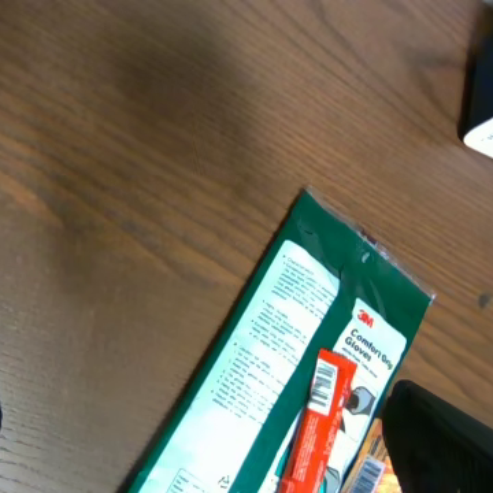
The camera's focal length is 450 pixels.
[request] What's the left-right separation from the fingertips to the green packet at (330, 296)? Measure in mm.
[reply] Right by 95 millimeters.
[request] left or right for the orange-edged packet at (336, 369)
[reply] Right.
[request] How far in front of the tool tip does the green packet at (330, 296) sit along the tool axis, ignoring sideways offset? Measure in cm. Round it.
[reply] 19 centimeters.
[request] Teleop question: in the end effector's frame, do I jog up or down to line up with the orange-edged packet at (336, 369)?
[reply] Down.
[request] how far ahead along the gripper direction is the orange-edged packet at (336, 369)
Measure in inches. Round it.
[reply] 6 inches.
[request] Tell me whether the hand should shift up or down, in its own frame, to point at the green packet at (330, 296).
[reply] Down.
